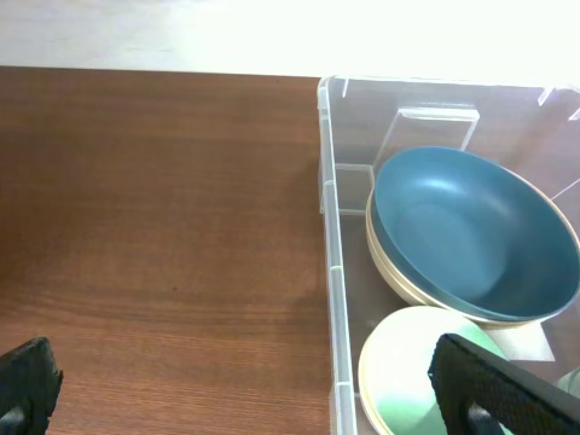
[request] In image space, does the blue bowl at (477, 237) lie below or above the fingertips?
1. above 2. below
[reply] 1. above
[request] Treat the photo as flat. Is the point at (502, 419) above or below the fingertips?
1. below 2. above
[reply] 1. below
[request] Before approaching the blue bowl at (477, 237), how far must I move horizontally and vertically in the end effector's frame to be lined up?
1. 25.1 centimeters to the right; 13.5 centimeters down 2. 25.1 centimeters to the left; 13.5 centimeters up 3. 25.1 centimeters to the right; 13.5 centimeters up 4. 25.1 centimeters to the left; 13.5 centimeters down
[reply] 1. 25.1 centimeters to the right; 13.5 centimeters down
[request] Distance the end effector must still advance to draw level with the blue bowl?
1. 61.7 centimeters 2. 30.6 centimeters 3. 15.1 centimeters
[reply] 2. 30.6 centimeters
